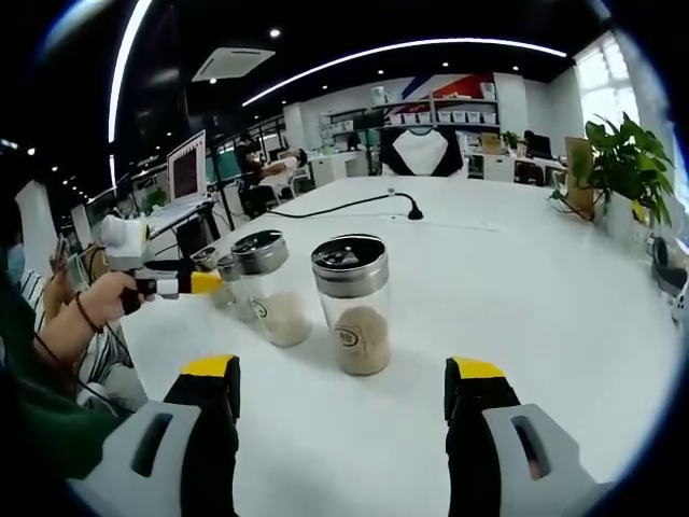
Query: Tell me if the point at (440, 429) is nearer to the camera than 9 in. Reply YES or NO.
Result: YES.
Query: What's the camera depth reading for the point at (312, 443), in inches? Reply in plain English.
Result: Around 5.4 in.
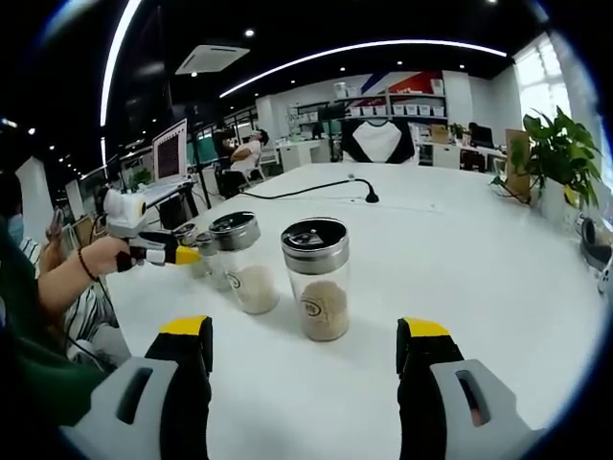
Query: Tell me if the point at (194, 173) is nearer to the camera than 34 in. Reply YES or NO.
Result: NO.
Query: What's the camera depth reading for the point at (427, 157), in inches? Reply in plain English.
Result: Around 95.4 in.
